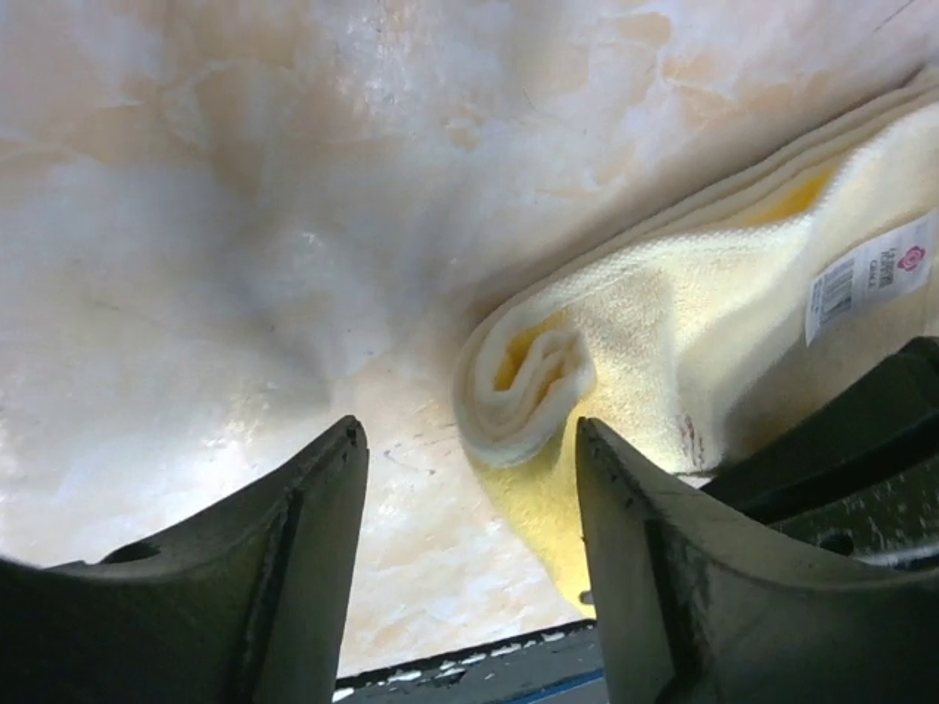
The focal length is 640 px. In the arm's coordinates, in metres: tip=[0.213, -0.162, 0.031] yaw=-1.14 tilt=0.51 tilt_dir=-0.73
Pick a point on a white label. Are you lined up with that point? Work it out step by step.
White label: pixel (872, 264)
Where the gripper would land: (458, 418)
Gap right in the picture ≈ 0.149 m
Gap up in the picture ≈ 0.004 m
Picture right, in the arm's axes = (cos(yaw), sin(yaw)) = (cos(-1.14), sin(-1.14)) = (0.418, -0.909)
Picture up, in the arm's axes = (-sin(yaw), cos(yaw)) = (0.909, 0.418)
Move = gap right × picture right + gap up × picture up = 0.149 × (0.418, -0.909) + 0.004 × (0.909, 0.418) = (0.066, -0.134) m
Target = tip + move = (0.213, -0.162) + (0.066, -0.134) = (0.279, -0.296) m
Distance to move = √(0.066² + (-0.134)²) = 0.149 m
Lined up (within 0.02 m)? 0.149 ≥ 0.02, so no
